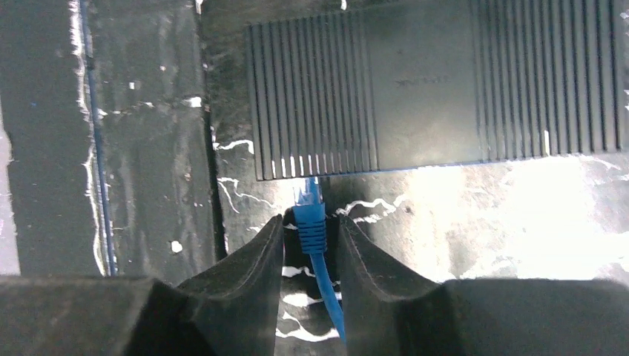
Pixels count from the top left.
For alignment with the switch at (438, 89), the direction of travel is right.
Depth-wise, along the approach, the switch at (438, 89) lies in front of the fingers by 0.023 metres.
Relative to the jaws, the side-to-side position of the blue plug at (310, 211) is 0.006 metres to the right.
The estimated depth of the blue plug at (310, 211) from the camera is 0.142 metres.
